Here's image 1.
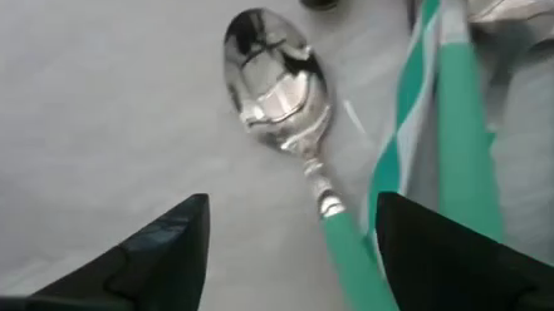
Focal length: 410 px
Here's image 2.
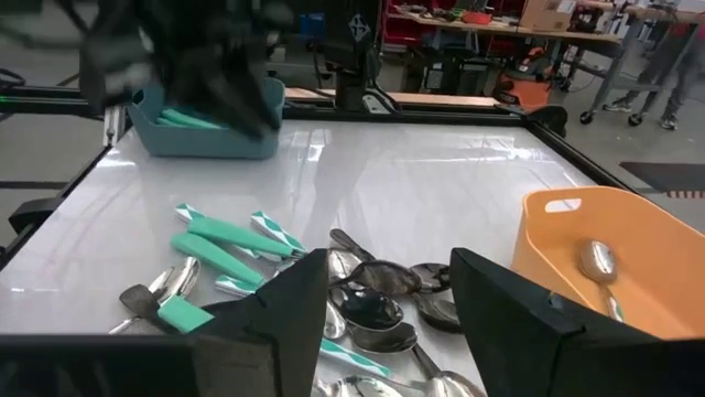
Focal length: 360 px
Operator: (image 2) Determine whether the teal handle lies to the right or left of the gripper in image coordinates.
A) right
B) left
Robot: B
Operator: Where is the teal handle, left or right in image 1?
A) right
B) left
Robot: A
